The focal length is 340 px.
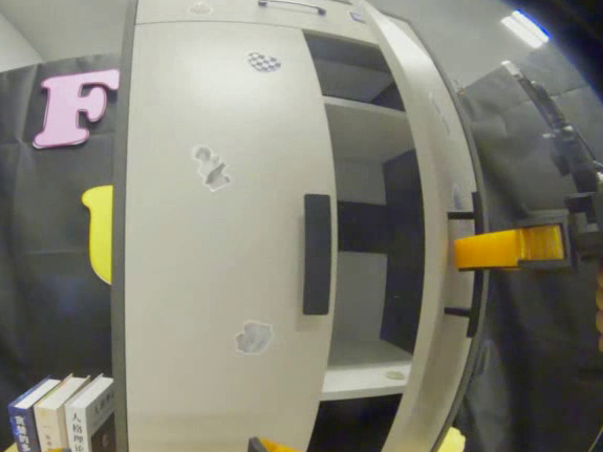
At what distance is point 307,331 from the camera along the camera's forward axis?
407mm

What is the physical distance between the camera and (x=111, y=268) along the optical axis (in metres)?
0.353

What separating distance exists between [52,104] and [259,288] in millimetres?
989

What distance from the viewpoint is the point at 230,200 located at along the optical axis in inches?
15.83

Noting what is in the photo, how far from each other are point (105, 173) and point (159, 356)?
2.305ft

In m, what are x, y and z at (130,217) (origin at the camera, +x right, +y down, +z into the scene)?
(-0.203, -0.016, 0.366)

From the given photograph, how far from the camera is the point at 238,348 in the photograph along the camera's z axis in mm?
381

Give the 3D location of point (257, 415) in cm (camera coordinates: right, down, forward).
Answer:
(-3.7, 27.9, 37.8)

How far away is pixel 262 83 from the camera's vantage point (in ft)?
1.460

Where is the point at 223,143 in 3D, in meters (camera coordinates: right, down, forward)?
(-0.090, -0.121, 0.412)

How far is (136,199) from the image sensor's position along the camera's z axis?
14.63 inches

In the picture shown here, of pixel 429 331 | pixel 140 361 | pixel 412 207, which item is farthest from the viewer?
pixel 412 207

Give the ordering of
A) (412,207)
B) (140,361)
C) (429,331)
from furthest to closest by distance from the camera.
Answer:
(412,207) > (429,331) > (140,361)

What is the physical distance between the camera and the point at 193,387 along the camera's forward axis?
35.9cm

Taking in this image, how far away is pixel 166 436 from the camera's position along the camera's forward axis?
1.114 ft

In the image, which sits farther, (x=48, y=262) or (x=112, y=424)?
(x=48, y=262)

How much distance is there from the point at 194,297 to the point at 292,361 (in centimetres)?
15.7

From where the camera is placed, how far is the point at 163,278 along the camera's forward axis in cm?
36.7

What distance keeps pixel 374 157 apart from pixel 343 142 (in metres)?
0.114

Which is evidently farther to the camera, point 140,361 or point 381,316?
point 381,316

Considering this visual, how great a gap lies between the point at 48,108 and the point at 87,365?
3.100 feet

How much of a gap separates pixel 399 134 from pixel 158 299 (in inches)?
20.60

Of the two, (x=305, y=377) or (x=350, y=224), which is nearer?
(x=305, y=377)
